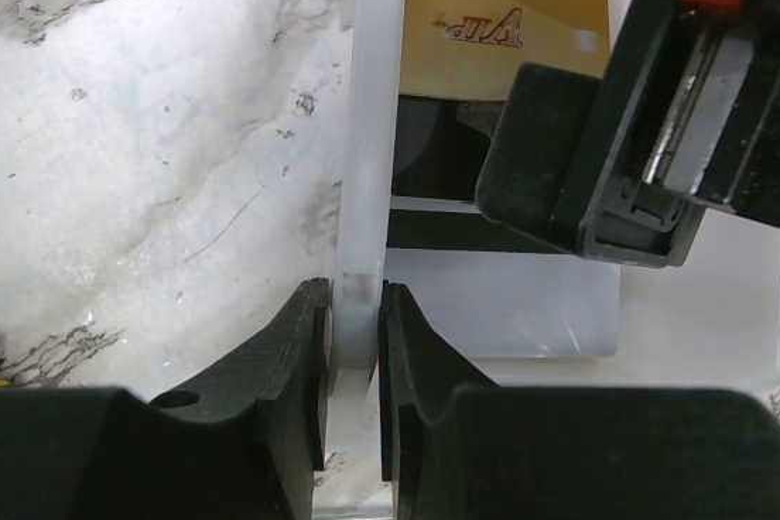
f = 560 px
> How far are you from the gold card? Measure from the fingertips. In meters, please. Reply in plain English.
approx 0.108 m
